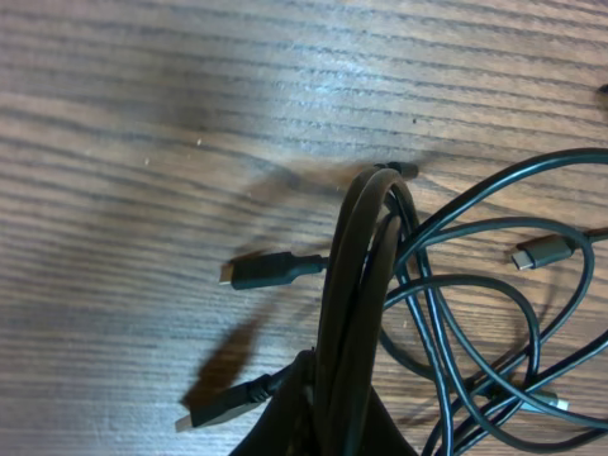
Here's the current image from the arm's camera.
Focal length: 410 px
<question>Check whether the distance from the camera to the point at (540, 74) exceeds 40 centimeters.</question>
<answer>nope</answer>
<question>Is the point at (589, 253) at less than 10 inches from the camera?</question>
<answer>yep</answer>
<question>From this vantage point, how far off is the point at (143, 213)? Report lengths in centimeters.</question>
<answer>Estimated at 15.4 centimeters.</answer>
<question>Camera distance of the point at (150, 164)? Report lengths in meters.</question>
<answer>Roughly 0.151 meters from the viewpoint.</answer>
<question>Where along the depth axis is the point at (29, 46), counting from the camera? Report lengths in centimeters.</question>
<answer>The camera is 13.7 centimeters from the point at (29, 46).</answer>
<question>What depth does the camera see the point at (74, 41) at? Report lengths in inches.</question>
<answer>5.5 inches, roughly.</answer>
